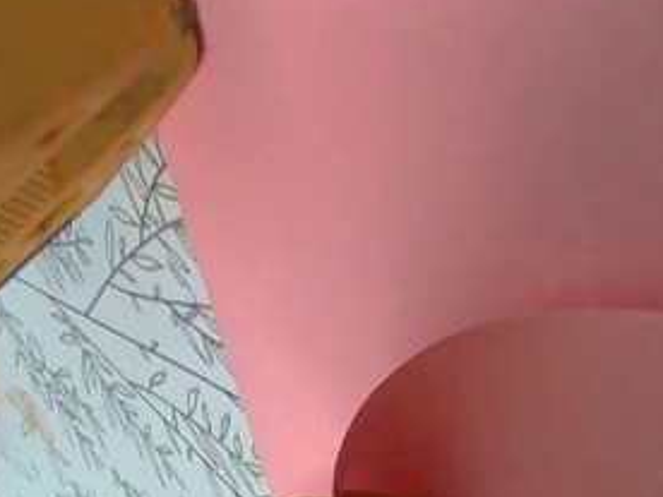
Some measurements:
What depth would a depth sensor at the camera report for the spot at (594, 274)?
About 70 mm.
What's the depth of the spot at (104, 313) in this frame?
Around 151 mm.
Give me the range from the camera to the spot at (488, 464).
Its depth is about 82 mm.
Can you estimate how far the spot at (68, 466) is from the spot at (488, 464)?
Around 142 mm, point to point.
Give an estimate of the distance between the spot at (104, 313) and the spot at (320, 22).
Around 83 mm, point to point.
